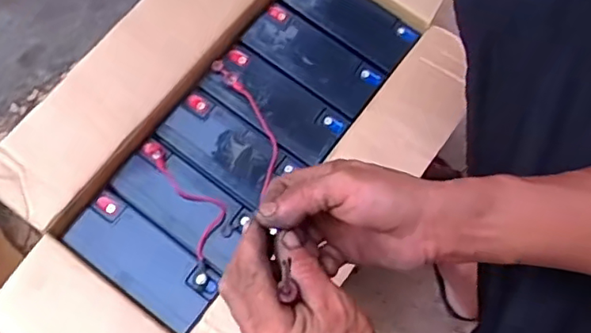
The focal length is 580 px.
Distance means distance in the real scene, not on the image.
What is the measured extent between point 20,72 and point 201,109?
14.93 inches

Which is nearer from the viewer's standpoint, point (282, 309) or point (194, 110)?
point (282, 309)

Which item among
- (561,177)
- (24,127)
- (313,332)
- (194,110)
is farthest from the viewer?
(194,110)

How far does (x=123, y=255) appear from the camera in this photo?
0.62 metres

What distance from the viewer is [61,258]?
603 mm

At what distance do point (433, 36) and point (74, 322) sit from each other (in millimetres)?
495

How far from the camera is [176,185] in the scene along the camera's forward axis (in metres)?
0.66

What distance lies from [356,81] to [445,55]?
0.11 meters

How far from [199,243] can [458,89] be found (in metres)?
0.34

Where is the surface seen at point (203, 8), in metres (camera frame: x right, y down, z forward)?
(-0.105, -0.181, 0.671)

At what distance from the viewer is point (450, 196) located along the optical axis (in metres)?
0.37

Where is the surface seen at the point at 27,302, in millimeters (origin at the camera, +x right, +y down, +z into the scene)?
(-265, 134, 578)

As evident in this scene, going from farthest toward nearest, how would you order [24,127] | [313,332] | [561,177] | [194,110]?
[194,110], [24,127], [561,177], [313,332]

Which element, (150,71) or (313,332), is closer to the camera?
(313,332)

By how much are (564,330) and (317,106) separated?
36.5 cm

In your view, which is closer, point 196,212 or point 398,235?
point 398,235

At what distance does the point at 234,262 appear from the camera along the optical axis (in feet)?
1.22

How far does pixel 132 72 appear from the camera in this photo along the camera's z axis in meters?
0.65

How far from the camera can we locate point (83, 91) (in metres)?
0.63

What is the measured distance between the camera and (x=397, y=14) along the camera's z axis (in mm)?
718

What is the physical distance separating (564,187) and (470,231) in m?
0.07

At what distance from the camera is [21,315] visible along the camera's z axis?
0.57 metres

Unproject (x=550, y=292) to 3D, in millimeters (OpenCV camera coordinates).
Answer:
(189, 93, 432)
